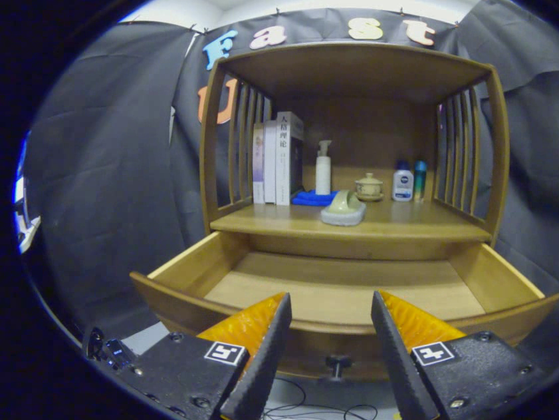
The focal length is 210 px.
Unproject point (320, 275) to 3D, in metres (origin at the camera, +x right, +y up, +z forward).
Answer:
(0.074, -0.148, 0.395)

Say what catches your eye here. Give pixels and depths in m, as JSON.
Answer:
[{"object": "wooden drawer", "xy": [502, 277], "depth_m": 0.159}, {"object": "blue cloth", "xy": [311, 198], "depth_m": 0.524}, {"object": "small lidded cup", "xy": [369, 186], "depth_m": 0.530}, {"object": "countertop", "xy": [436, 223], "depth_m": 0.318}, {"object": "white pump bottle", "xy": [323, 168], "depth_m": 0.588}]

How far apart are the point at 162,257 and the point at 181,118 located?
0.862m

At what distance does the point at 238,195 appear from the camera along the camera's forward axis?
0.514m

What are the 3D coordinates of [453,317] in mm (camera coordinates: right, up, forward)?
(247, -195, 201)

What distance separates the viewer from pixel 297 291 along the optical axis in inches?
13.78

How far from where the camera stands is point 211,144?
1.192ft

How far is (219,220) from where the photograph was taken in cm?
40.8

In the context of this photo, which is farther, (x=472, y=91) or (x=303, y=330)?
(x=472, y=91)

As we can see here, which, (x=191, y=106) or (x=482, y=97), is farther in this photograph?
(x=191, y=106)

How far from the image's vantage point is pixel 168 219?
1054 millimetres

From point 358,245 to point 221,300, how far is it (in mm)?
303

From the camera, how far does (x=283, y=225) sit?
1.205 ft

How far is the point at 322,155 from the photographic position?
0.599 m

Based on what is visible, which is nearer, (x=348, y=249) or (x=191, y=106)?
(x=348, y=249)

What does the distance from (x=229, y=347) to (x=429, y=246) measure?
456 mm

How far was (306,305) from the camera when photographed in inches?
12.11

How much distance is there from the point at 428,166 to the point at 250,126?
1.744ft
